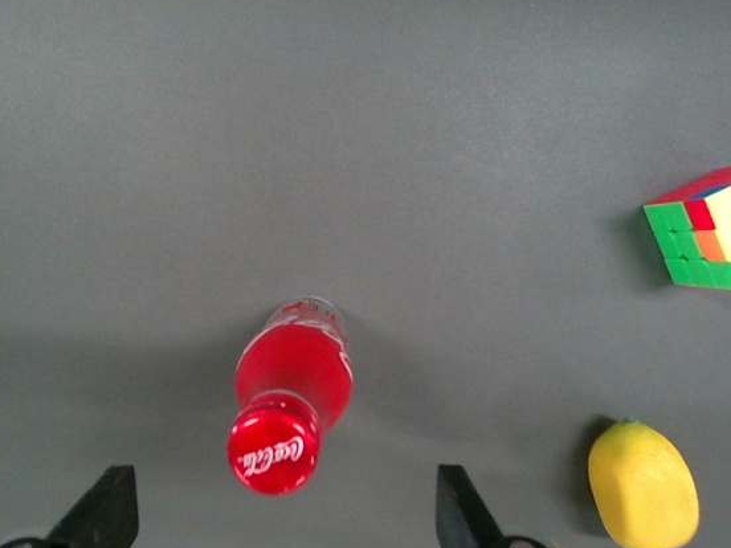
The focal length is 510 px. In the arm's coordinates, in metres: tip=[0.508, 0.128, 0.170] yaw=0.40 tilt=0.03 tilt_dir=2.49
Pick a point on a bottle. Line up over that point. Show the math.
Bottle: pixel (294, 368)
Going straight down, the gripper lands at: (281, 474)
Error right in the picture ≈ 0.001 m
Error up in the picture ≈ 0.021 m
Picture right, in the arm's axes = (cos(yaw), sin(yaw)) = (cos(0.40), sin(0.40)) = (0.921, 0.389)
Picture up, in the arm's axes = (-sin(yaw), cos(yaw)) = (-0.389, 0.921)
Move = error right · picture right + error up · picture up = 0.001 · (0.921, 0.389) + 0.021 · (-0.389, 0.921) = (-0.007, 0.020) m
New position = tip + move = (0.508, 0.128) + (-0.007, 0.020) = (0.501, 0.148) m
Length of the move = √((-0.007)² + 0.020²) = 0.021 m
Lined up before moving (within 0.02 m)? 0.021 ≥ 0.02, so no
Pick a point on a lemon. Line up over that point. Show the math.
Lemon: pixel (641, 478)
Going straight down, the gripper lands at: (281, 474)
Error right in the picture ≈ 0.199 m
Error up in the picture ≈ -0.070 m
Picture right, in the arm's axes = (cos(yaw), sin(yaw)) = (cos(0.40), sin(0.40)) = (0.921, 0.389)
Picture up, in the arm's axes = (-sin(yaw), cos(yaw)) = (-0.389, 0.921)
Move = error right · picture right + error up · picture up = 0.199 · (0.921, 0.389) + (-0.070) · (-0.389, 0.921) = (0.211, 0.013) m
New position = tip + move = (0.508, 0.128) + (0.211, 0.013) = (0.719, 0.141) m
Length of the move = √(0.211² + 0.013²) = 0.211 m
Lined up before moving (within 0.02 m)? 0.211 ≥ 0.02, so no
